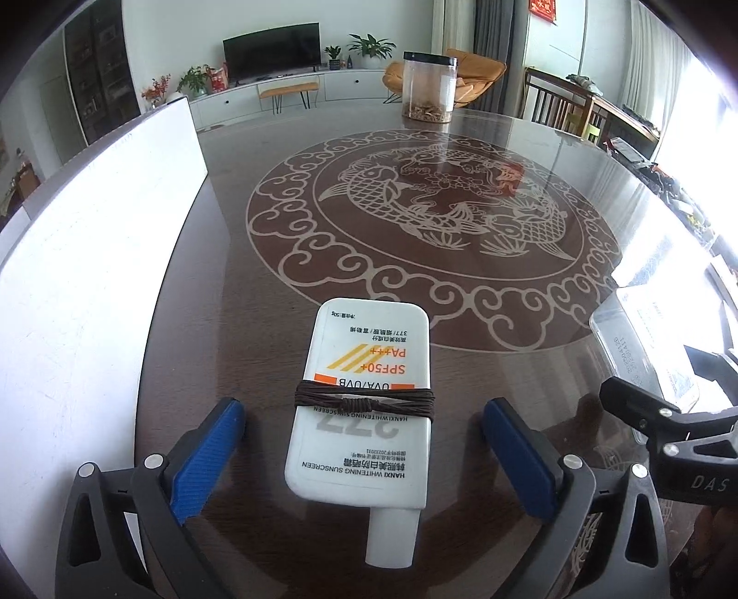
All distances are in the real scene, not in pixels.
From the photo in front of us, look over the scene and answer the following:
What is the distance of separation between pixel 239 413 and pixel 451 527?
97mm

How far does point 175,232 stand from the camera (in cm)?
18.4

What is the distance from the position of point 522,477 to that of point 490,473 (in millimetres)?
31

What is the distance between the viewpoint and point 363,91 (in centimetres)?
202.0

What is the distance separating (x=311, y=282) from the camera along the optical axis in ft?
0.517

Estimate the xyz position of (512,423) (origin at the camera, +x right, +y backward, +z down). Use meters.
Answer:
(0.053, -0.086, 0.037)

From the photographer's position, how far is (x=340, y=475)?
0.273 feet

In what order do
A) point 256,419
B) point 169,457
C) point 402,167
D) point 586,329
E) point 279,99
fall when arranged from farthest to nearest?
1. point 279,99
2. point 402,167
3. point 586,329
4. point 256,419
5. point 169,457

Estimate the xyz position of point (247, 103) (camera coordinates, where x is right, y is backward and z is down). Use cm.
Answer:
(-105.0, -189.6, -198.4)

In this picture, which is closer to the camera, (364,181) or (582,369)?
(582,369)

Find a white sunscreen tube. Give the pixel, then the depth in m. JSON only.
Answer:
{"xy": [360, 443], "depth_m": 0.090}

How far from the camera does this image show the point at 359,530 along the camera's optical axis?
8.7 cm

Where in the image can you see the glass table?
[231,258]

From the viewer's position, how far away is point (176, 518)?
0.042 metres

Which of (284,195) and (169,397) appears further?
(284,195)

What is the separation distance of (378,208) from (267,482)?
0.616 ft

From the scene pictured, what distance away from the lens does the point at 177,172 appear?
18.4cm

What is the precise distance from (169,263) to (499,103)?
2.804 meters

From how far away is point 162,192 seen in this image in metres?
0.160
